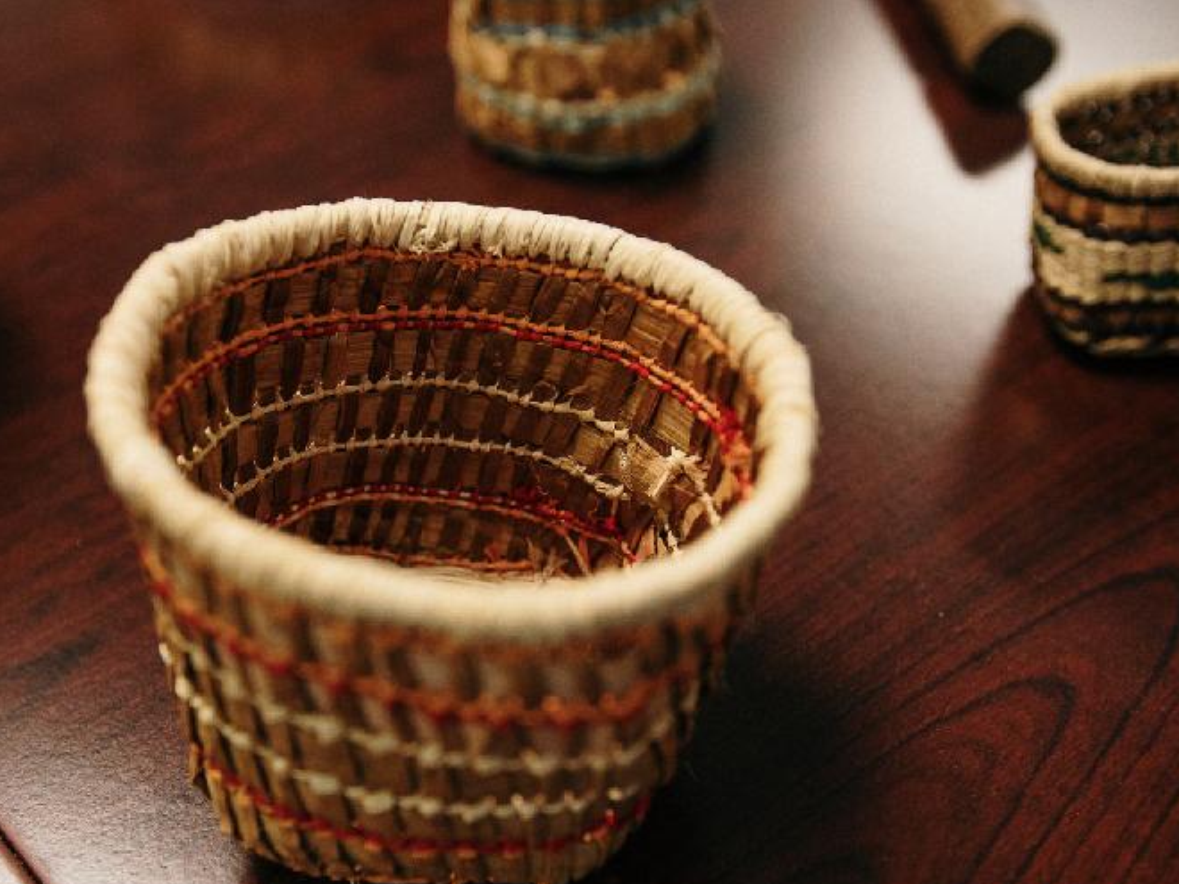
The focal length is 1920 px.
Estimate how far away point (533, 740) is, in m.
0.23
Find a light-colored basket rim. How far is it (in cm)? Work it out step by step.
Pixel: (408, 586)
Endpoints: (86, 393), (810, 458)
Span in pixels = sqrt((810 - 86)^2 + (458 - 393)^2) = 727 px
True span: about 8.5 cm
Depth = focal length * true span / span in pixels = 1920 * 8.5 / 727 = 22.4 cm
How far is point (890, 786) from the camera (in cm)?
27.5
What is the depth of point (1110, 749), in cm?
27.9
